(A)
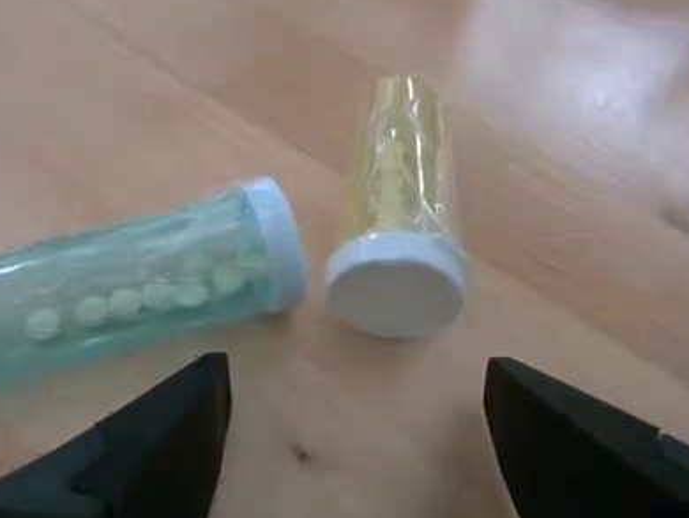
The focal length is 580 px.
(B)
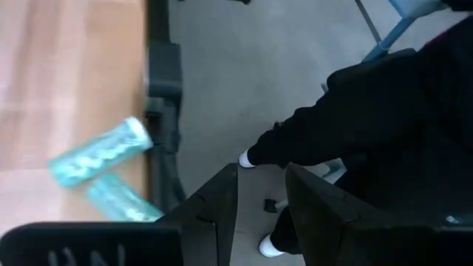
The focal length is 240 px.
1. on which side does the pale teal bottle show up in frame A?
left
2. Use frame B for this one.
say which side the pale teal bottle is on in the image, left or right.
left
